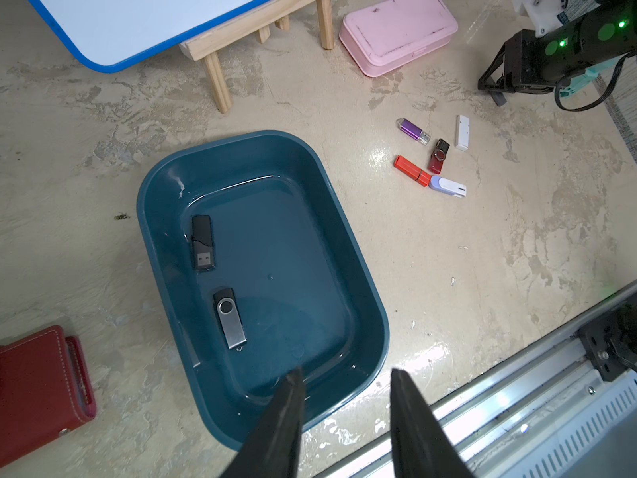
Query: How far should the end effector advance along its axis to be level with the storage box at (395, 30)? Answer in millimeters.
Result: Ignoring sideways offset, the storage box at (395, 30) is ahead of the fingertips along the tool axis by 413 mm.
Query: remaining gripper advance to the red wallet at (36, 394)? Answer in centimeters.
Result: For the fingertips to be even with the red wallet at (36, 394), the arm must advance 6.9 cm.
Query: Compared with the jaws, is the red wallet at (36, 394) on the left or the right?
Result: To center on the red wallet at (36, 394), the arm must translate left.
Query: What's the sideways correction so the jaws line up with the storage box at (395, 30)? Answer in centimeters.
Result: Taken left-right from the claw, the storage box at (395, 30) is located 6.5 cm right.
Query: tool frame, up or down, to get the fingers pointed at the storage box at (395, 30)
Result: For pointing at the storage box at (395, 30), the required vertical shift in gripper coordinates is up.
